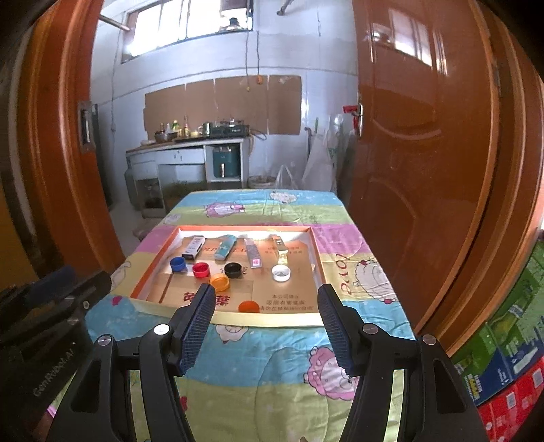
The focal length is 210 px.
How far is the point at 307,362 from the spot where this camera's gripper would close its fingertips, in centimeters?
16.0

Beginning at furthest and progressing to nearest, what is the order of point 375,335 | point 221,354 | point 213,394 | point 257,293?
point 257,293 > point 221,354 > point 213,394 > point 375,335

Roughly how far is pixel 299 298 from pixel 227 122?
1.721 metres

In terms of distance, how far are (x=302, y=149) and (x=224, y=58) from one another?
1329mm

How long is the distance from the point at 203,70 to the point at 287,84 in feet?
3.016

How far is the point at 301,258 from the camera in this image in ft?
1.301

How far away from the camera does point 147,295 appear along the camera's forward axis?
0.303m

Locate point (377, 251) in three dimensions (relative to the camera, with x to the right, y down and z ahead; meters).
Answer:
(0.485, 0.079, 0.842)

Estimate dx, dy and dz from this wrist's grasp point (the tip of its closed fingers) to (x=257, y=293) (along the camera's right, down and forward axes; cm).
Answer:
(-1.7, 5.9, 19.2)

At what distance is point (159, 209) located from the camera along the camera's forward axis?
1988mm

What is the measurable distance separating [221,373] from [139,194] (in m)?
2.222

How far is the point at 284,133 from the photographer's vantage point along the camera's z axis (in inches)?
78.77

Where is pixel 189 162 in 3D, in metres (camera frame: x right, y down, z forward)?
(-0.700, -0.631, 1.706)

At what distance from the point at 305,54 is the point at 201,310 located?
2.403 meters

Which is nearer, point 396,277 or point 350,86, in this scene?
point 396,277

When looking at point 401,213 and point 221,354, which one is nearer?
point 221,354

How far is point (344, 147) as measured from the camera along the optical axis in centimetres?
152.8

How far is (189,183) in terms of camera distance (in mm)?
2063

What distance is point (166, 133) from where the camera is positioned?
1.645m

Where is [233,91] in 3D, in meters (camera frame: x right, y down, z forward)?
(-0.359, -1.466, 1.792)

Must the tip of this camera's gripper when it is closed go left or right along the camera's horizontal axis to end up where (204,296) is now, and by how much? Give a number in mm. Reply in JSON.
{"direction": "left", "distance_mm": 35}

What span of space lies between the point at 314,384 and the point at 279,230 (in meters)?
0.314

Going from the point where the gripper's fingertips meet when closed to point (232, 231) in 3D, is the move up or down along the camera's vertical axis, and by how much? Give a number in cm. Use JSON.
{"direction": "up", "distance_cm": 4.0}

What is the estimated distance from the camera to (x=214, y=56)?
1.583 meters

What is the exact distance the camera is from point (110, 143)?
2020 millimetres

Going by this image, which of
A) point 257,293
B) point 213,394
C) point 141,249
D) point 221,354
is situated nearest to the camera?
point 213,394

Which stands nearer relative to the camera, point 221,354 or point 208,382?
point 208,382
